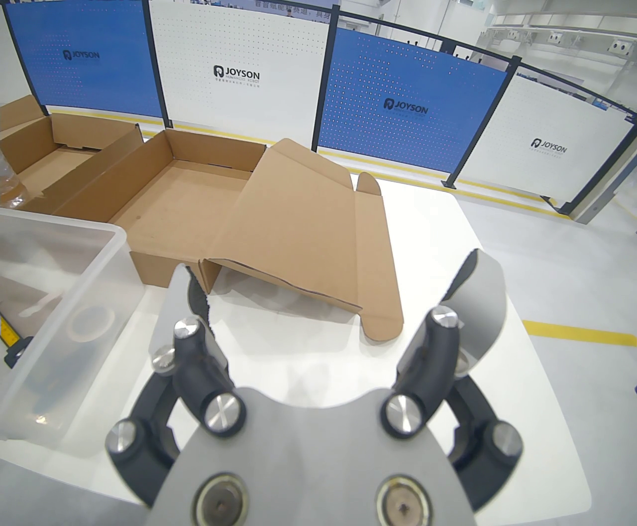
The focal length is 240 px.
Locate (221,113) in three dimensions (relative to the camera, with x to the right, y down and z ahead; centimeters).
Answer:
(-91.8, -132.7, 221.9)

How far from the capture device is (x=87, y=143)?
47.1 centimetres

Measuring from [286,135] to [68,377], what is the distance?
8.116 feet

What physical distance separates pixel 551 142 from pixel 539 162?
205 millimetres

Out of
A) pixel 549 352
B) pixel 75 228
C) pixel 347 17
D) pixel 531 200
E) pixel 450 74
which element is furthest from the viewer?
pixel 531 200

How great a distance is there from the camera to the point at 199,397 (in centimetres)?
6.4

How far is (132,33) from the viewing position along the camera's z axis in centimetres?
178.0

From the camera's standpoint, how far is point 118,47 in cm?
185.4

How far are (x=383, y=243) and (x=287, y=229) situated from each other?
0.594ft

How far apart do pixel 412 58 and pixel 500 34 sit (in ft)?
5.335

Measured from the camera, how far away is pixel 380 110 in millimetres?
2071

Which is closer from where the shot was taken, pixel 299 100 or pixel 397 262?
pixel 397 262

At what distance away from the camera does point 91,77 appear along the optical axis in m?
2.035

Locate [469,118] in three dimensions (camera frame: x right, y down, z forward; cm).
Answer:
(132.6, -117.7, 201.8)

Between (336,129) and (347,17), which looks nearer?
(347,17)

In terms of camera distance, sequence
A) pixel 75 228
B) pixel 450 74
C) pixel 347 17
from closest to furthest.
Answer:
pixel 75 228 → pixel 347 17 → pixel 450 74

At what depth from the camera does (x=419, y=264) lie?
0.409 meters

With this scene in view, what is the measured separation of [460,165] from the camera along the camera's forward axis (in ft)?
7.598

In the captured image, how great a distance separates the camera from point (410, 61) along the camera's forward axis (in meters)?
1.797

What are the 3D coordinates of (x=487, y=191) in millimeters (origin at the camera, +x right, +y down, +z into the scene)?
(1755, -634, 2405)

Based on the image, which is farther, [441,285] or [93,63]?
[93,63]

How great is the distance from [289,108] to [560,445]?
2.500m

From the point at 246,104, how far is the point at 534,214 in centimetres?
295.8
